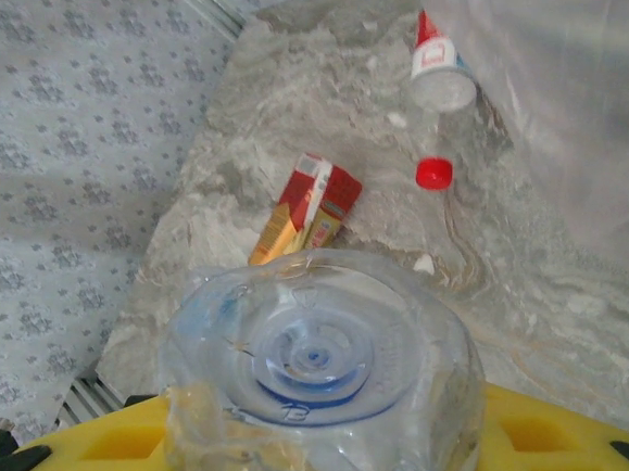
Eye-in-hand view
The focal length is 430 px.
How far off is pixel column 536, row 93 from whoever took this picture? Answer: About 8.4 cm from the camera.
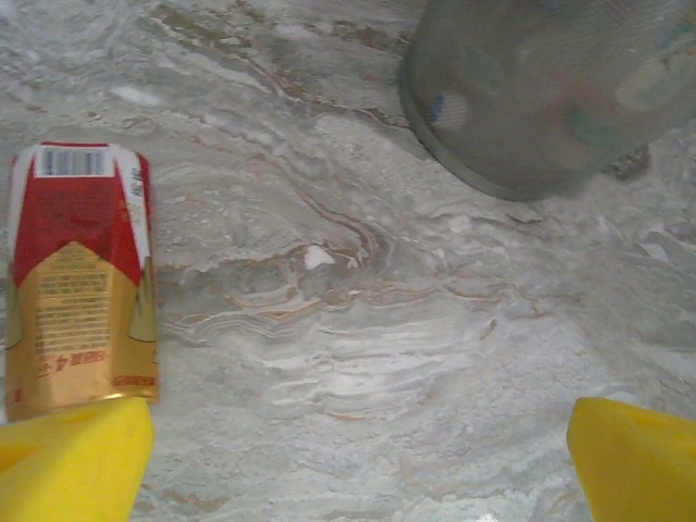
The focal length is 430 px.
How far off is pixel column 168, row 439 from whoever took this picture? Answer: About 24.3 cm from the camera.
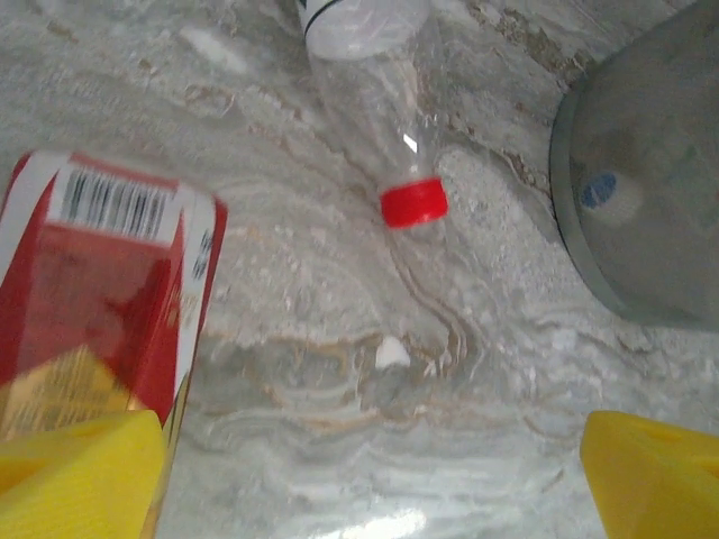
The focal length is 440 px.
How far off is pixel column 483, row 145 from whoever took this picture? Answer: About 28.2 cm from the camera.
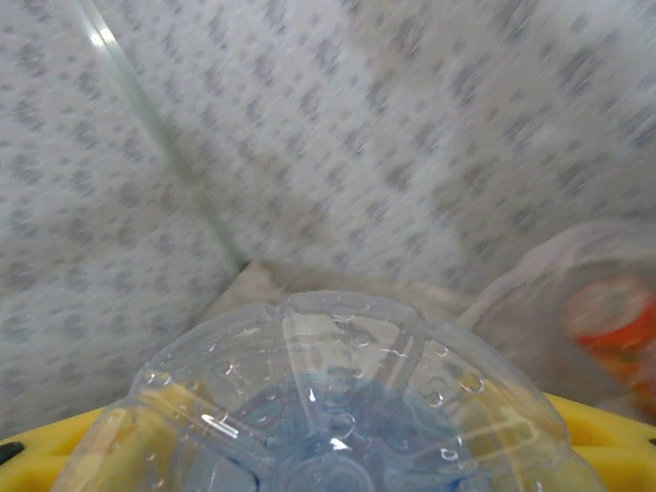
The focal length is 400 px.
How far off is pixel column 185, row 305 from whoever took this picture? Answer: About 91.1 cm from the camera.
